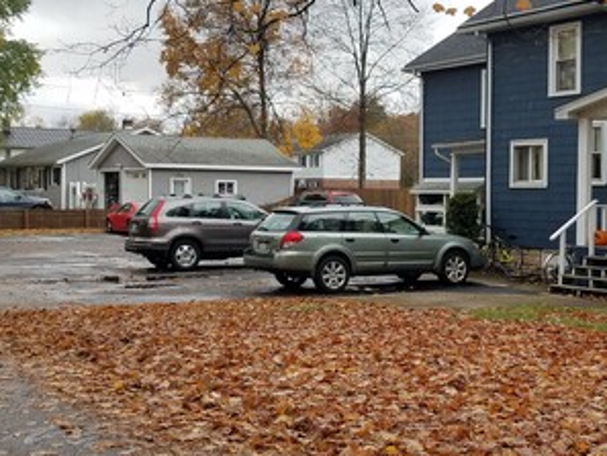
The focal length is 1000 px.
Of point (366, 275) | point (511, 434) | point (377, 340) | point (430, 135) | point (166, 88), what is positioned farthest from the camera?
point (166, 88)

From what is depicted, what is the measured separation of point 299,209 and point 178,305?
3.64m

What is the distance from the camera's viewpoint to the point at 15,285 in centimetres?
2150

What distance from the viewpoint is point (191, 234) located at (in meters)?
24.4

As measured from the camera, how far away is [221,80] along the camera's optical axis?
1084 centimetres

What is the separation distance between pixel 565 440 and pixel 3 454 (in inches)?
151

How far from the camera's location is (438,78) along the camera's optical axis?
28.0m

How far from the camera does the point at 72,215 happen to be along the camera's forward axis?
4730cm

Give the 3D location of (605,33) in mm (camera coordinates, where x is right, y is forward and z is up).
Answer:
(6401, 20419, 4127)

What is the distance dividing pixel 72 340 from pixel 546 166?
13.0m

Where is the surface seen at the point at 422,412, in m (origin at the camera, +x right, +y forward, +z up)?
(0.94, 7.90, -1.46)

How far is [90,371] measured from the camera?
10.5m

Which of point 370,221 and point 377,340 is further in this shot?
point 370,221

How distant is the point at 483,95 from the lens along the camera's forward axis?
25.8 metres

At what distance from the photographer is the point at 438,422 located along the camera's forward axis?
752 centimetres

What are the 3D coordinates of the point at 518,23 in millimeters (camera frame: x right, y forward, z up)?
(4911, 22343, 4702)

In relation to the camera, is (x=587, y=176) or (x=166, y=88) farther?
(x=166, y=88)

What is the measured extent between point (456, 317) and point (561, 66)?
9.55 m

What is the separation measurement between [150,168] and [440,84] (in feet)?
82.4

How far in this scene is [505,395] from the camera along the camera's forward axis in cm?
833

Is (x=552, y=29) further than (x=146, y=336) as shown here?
Yes

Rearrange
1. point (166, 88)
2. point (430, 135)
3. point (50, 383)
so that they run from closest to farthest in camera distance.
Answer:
point (50, 383) → point (430, 135) → point (166, 88)

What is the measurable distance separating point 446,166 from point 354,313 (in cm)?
1390
